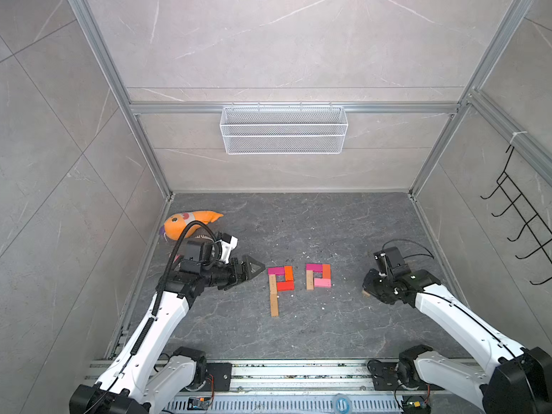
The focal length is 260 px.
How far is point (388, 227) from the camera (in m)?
1.109
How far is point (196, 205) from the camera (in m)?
1.190
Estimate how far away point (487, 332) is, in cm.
45.9
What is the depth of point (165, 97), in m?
0.922
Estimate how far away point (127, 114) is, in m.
0.930
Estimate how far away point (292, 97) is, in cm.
92.1
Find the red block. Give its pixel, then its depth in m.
(287, 284), 0.934 m
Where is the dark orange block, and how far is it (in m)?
(326, 270), 0.965 m
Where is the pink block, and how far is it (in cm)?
(318, 282), 92.8 cm
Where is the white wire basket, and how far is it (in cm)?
(269, 135), 95.2 cm
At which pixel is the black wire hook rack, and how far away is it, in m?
(516, 198), 0.737 m
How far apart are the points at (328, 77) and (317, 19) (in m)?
0.169
